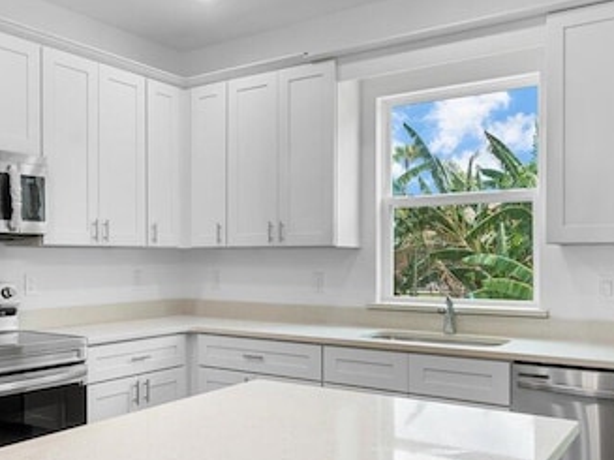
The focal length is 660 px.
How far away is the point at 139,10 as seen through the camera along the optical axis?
3.94m

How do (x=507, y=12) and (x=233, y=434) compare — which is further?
(x=507, y=12)

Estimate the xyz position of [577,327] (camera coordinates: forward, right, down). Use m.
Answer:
(3.24, 1.28, 0.47)

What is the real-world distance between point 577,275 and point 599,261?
0.38 ft

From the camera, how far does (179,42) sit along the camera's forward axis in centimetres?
450

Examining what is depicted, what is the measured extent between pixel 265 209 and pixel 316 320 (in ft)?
2.44

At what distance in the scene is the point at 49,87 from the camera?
10.9 ft

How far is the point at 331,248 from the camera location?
396 cm

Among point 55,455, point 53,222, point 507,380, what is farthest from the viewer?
point 53,222

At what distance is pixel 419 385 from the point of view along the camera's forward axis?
301cm

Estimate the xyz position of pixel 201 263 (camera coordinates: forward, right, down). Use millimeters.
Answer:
(4510, -738, 236)

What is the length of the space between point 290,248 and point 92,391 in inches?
59.0

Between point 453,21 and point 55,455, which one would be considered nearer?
point 55,455

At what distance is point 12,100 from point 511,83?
8.32 ft

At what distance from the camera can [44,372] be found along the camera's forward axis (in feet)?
9.44

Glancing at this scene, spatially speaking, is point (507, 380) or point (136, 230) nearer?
point (507, 380)

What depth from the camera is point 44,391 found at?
2884 millimetres

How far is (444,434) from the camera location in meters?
1.44

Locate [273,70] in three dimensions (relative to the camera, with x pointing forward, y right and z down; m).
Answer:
(3.91, -0.21, -0.94)

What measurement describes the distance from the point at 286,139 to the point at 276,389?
7.14 feet

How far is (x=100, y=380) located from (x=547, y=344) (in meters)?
2.16

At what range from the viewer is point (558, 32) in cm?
305

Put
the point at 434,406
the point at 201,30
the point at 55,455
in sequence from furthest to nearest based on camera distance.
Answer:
the point at 201,30, the point at 434,406, the point at 55,455
